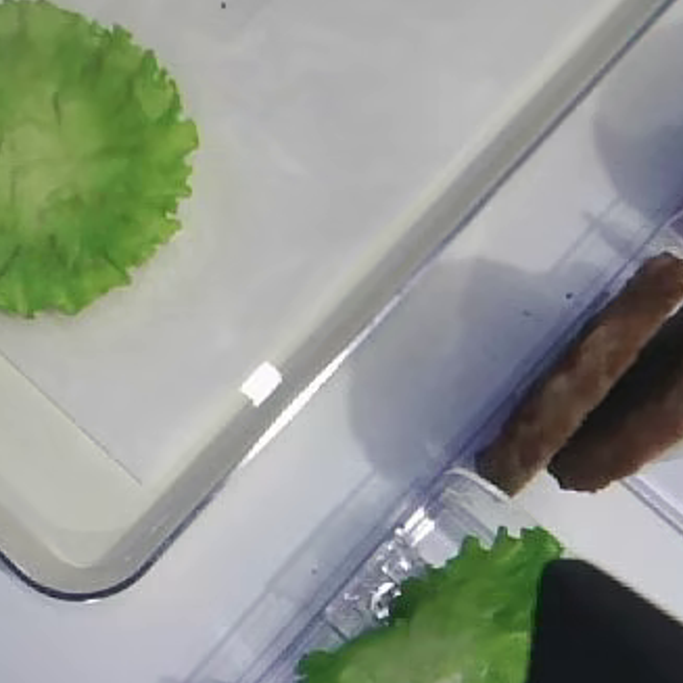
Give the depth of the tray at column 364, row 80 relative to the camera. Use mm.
384 mm
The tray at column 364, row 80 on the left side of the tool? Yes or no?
no
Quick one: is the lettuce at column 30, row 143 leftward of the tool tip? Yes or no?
yes
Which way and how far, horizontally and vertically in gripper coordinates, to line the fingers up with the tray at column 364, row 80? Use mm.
right 58 mm, up 36 mm
